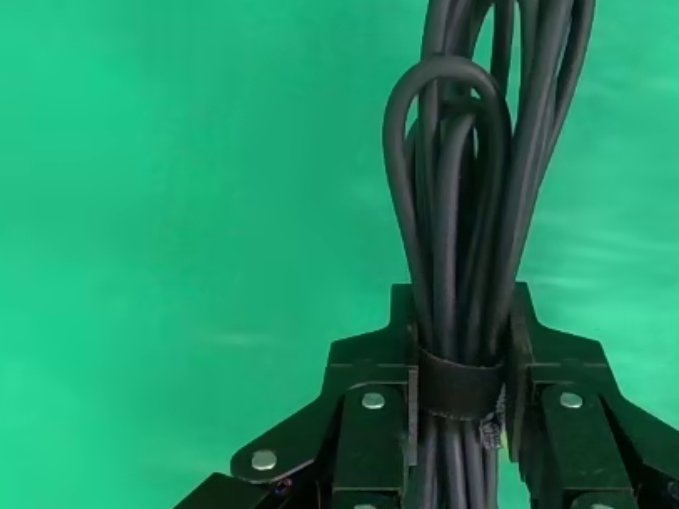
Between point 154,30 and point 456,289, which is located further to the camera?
point 154,30

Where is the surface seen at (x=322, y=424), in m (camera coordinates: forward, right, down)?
(0.119, -0.002, 0.028)

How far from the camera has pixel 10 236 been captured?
0.729ft

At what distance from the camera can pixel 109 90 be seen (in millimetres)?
204

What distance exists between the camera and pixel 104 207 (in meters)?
0.21

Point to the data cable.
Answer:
(484,120)

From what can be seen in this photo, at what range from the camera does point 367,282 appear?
19.2 centimetres

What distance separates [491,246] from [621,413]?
4.1 centimetres

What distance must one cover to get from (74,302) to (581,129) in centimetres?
15.0

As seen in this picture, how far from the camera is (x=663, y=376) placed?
0.17 metres

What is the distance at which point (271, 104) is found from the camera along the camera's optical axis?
0.627 ft

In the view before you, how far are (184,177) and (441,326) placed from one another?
9.2cm

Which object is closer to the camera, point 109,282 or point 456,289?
point 456,289

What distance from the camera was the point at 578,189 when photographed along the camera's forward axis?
0.570 ft

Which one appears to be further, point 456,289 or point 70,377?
point 70,377

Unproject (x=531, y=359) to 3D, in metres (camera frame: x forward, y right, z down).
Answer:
(0.131, 0.036, 0.020)

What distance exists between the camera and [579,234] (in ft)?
0.57

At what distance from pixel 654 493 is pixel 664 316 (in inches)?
3.17
